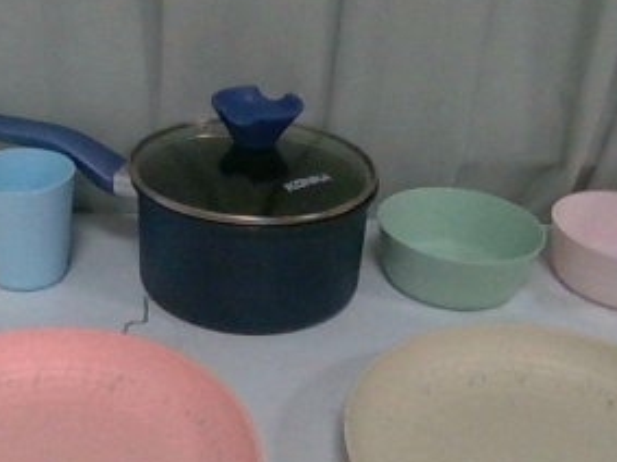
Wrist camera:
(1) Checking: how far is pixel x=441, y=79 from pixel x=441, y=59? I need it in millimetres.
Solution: 16 millimetres
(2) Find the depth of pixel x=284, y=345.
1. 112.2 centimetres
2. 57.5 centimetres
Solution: 2. 57.5 centimetres
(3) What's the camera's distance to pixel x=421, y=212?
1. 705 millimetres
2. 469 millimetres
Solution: 1. 705 millimetres
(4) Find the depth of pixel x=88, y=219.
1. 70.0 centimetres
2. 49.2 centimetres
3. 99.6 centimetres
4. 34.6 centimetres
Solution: 1. 70.0 centimetres
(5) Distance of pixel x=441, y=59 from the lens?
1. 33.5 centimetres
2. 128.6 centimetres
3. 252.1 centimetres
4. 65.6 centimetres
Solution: 4. 65.6 centimetres
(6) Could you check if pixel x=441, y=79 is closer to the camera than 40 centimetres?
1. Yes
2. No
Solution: 2. No
